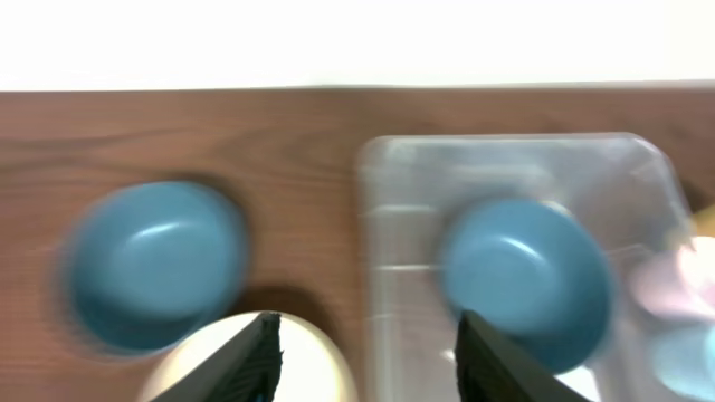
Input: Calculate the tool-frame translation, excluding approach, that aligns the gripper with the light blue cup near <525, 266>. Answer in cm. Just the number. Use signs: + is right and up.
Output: 18.2, -16.7
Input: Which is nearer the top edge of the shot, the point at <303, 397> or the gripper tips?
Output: the gripper tips
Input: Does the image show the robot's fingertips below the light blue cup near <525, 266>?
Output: yes
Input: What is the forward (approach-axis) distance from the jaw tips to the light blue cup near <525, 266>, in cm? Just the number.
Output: 25.6
